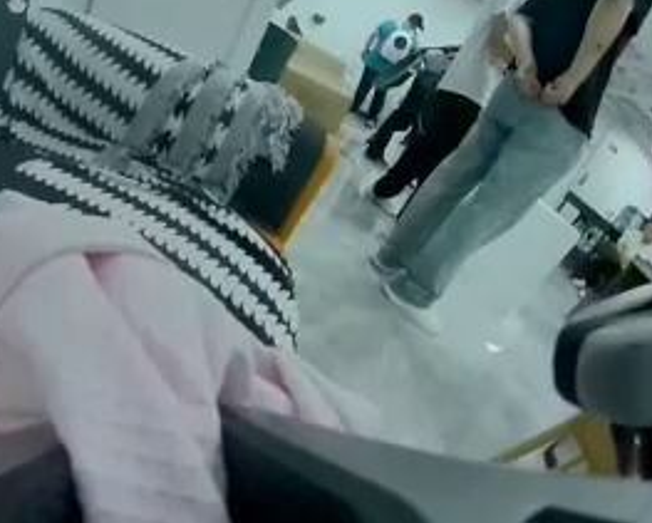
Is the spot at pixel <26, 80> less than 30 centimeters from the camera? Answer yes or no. no
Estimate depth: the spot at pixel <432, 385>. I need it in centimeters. Roughly 127.3 centimeters.
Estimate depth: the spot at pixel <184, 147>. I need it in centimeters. I'd say 51.2 centimeters.
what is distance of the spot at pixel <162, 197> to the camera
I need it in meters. Approximately 0.473 meters.
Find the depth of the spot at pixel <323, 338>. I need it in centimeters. Approximately 111.4 centimeters.
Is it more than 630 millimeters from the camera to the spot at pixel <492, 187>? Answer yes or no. yes
